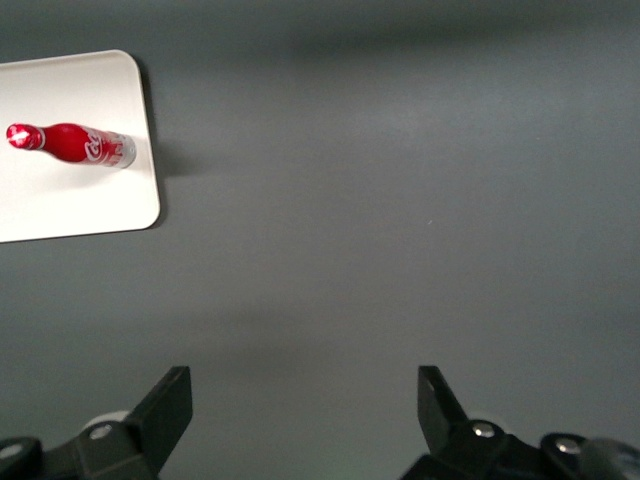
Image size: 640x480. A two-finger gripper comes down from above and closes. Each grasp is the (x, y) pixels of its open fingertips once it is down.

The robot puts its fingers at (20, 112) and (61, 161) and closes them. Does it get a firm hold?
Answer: Yes

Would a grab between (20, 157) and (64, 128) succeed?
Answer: Yes

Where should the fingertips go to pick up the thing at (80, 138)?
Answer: [[46, 161], [48, 119]]

